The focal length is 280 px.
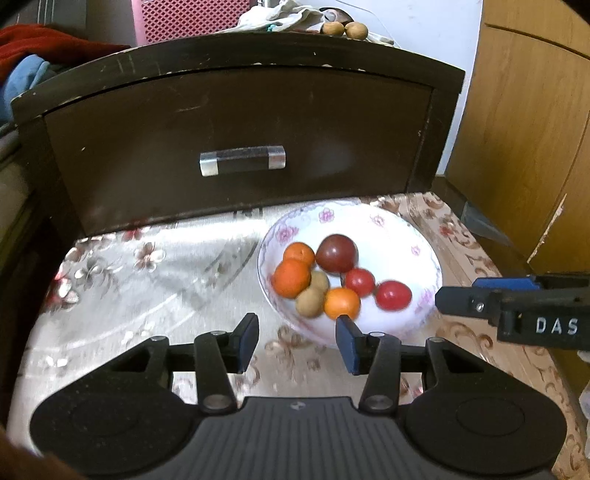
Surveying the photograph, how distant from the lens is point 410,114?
0.285m

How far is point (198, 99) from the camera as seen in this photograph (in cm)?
22.6

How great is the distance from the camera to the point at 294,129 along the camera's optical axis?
27.4 centimetres

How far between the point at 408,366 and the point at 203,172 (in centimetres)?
25.9

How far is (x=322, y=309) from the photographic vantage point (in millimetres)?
234

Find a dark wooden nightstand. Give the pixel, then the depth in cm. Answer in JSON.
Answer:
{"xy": [236, 122], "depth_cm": 25.4}

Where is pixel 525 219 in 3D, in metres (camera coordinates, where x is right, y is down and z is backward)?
(0.628, -0.100, -0.557)

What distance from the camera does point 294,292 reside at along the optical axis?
235 mm

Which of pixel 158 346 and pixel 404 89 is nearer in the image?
pixel 158 346

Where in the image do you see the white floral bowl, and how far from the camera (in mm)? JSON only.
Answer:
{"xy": [401, 236], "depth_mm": 298}

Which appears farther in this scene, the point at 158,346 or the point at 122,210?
the point at 122,210

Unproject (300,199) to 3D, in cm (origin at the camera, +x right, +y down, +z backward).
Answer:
(0.4, -7.2, -34.1)

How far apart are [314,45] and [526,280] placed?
0.892ft

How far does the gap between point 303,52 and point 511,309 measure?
0.875ft

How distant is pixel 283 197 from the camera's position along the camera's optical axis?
13.16 inches

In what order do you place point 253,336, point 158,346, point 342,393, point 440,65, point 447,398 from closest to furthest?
1. point 447,398
2. point 158,346
3. point 253,336
4. point 342,393
5. point 440,65

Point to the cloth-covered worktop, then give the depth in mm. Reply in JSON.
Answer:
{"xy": [147, 280], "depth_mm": 268}

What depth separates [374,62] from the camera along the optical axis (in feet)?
0.754

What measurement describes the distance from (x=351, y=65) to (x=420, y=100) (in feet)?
0.344

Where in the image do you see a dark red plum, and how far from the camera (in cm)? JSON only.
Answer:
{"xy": [337, 253], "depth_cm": 25.8}

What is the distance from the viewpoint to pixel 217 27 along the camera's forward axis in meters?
0.297
